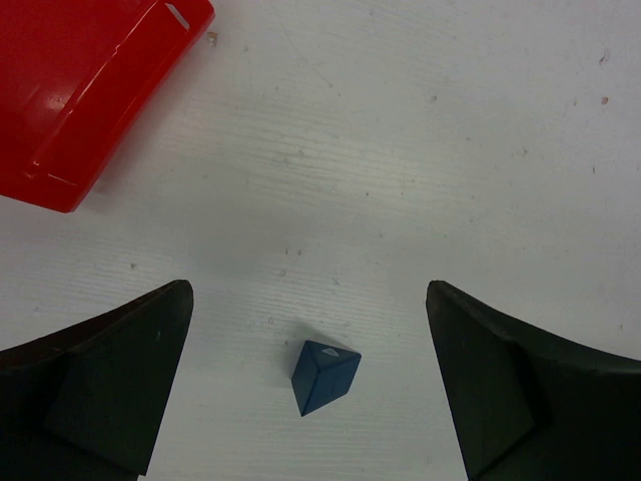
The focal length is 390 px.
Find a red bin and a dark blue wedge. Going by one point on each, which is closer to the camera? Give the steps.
Red bin: at (91, 81), depth ≈ 16.0 cm
Dark blue wedge: at (326, 376), depth ≈ 22.0 cm
Comparison: 16.0 < 22.0
Closer to the camera: red bin
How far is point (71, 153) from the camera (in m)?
0.167
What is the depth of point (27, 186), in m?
0.159
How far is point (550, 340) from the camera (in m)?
0.087
